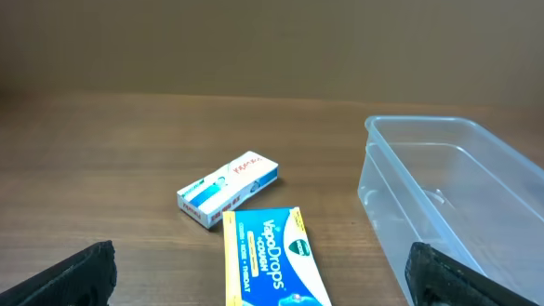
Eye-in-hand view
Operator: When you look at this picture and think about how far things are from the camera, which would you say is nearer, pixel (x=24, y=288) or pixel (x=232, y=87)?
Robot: pixel (x=24, y=288)
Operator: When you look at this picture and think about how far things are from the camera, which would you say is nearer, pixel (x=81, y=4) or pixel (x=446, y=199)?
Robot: pixel (x=446, y=199)
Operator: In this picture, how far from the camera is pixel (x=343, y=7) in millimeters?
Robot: approximately 531 mm
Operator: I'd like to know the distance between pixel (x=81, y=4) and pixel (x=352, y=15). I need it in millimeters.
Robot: approximately 477 mm
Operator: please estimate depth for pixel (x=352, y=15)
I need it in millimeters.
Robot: approximately 538 mm
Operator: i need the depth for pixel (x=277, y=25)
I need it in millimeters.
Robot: approximately 543 mm
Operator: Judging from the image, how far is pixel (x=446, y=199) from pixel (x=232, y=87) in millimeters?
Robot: approximately 417 mm
